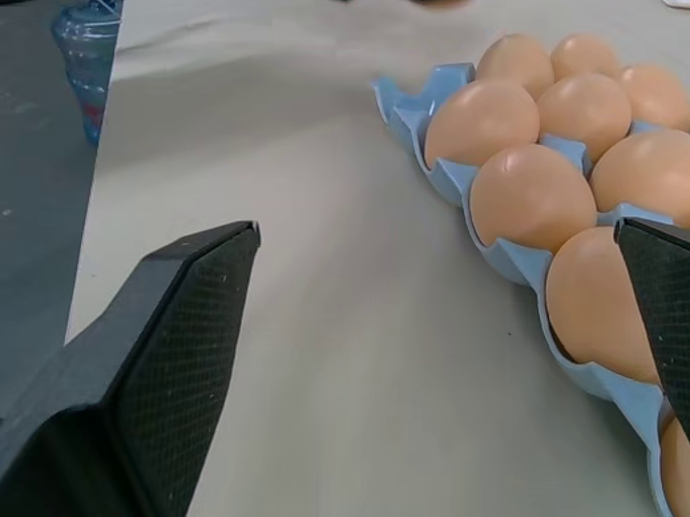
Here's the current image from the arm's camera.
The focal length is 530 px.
the egg at <529, 198> depth from viewpoint: 0.170 meters.
grip width for the egg at <529, 198>: 0.041 meters.
